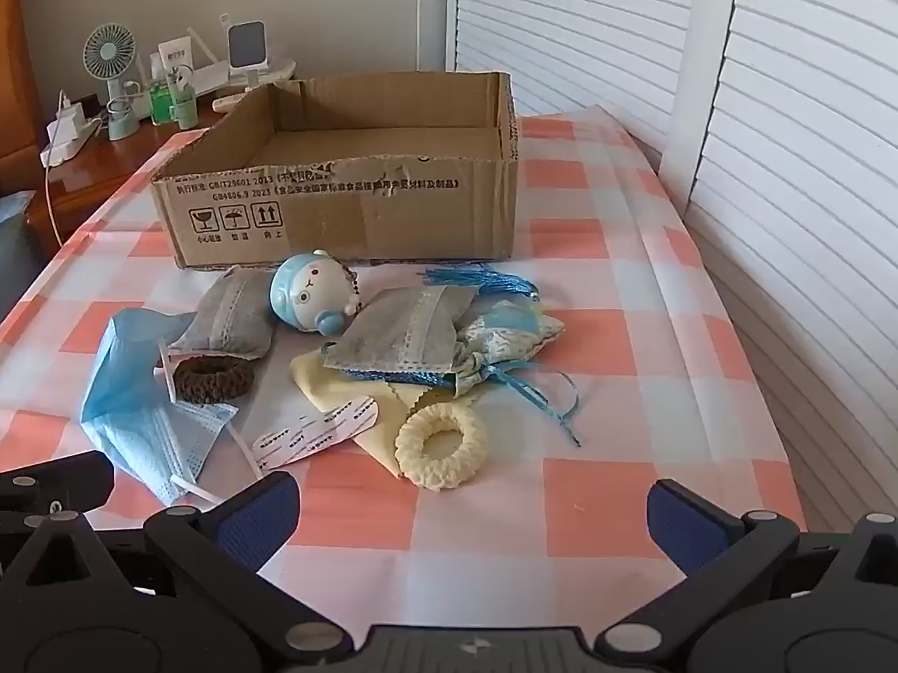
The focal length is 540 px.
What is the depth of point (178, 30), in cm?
81.8
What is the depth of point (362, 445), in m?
0.254
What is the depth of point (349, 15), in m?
0.949
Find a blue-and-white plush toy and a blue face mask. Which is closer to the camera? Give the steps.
Blue-and-white plush toy: at (313, 287), depth ≈ 29.1 cm
Blue face mask: at (152, 438), depth ≈ 23.3 cm
Comparison: 23.3 < 29.1
Closer: blue face mask
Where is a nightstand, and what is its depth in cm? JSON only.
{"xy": [95, 173], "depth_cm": 64.9}
